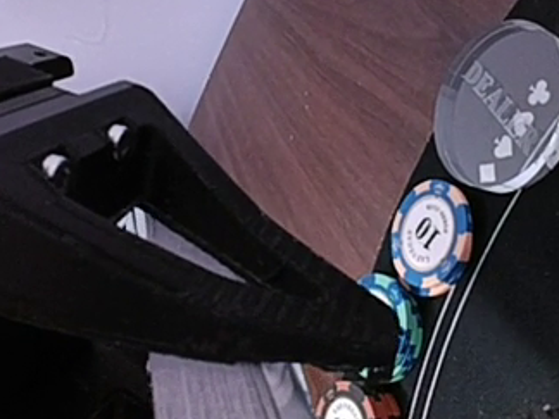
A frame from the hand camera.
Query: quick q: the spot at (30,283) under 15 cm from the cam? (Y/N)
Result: Y
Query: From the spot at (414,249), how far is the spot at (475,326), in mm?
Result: 39
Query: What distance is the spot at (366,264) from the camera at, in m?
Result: 0.250
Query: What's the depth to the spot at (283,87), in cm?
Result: 35.8
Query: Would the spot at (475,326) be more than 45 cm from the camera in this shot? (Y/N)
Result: N
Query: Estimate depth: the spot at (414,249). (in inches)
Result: 8.4
